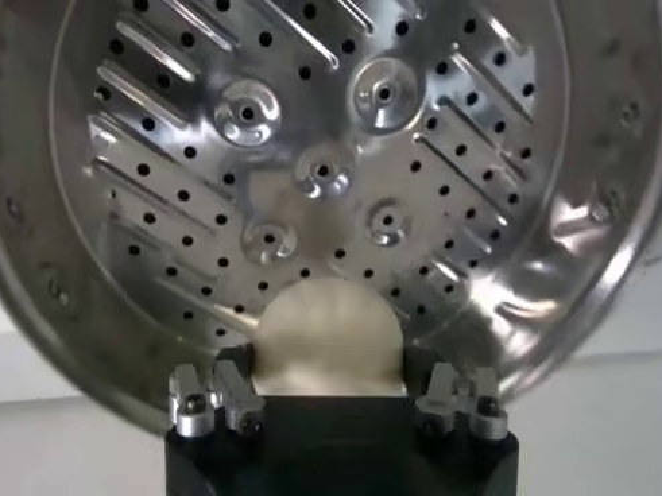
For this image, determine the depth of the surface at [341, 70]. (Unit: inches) ~8.8 in
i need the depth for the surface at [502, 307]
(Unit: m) ~0.283 m
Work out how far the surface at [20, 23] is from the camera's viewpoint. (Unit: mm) ~166 mm
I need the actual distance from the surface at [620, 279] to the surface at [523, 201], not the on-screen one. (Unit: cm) ~7.4 cm
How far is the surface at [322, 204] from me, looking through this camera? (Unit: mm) ~257 mm
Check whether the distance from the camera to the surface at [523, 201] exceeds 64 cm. no
